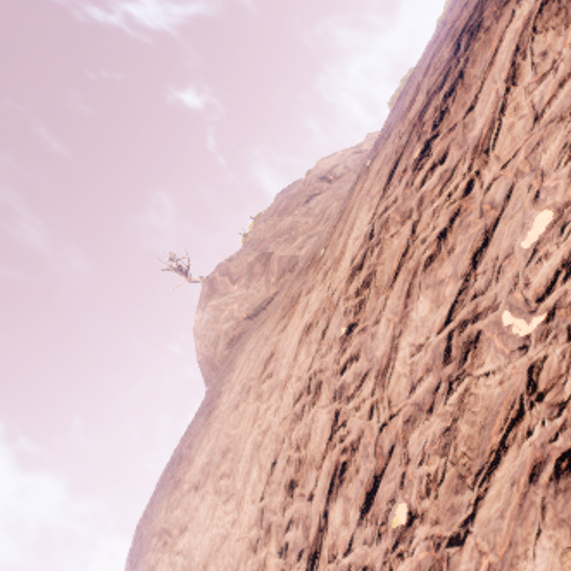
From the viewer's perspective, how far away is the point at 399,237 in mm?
7830

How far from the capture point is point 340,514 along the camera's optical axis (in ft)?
23.1

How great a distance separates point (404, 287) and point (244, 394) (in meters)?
8.53

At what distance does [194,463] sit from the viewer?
677 inches

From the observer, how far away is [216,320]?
98.5 feet

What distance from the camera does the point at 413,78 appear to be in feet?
34.7

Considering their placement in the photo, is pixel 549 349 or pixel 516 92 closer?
pixel 549 349

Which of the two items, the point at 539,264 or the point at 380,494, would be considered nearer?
the point at 539,264

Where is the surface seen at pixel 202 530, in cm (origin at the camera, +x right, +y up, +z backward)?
(-209, -639, -1434)

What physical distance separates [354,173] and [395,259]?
2393cm

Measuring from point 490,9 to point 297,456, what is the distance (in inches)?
296

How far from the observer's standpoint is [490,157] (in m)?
5.81

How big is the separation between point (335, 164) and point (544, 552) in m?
32.2

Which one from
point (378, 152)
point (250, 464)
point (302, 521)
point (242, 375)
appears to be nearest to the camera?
point (302, 521)

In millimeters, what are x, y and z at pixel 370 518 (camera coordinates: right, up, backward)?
(969, -2619, -6027)

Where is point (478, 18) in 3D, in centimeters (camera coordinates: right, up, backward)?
(279, 380, -781)

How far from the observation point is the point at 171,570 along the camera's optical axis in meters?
15.3

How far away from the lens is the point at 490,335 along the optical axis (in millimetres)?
4594

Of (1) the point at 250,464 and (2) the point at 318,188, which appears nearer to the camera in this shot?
(1) the point at 250,464

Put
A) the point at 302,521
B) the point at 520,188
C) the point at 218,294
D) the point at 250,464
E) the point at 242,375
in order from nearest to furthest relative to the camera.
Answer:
the point at 520,188 → the point at 302,521 → the point at 250,464 → the point at 242,375 → the point at 218,294

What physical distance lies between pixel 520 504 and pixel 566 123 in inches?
125

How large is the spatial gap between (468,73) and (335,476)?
19.0ft

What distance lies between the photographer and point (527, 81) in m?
5.54
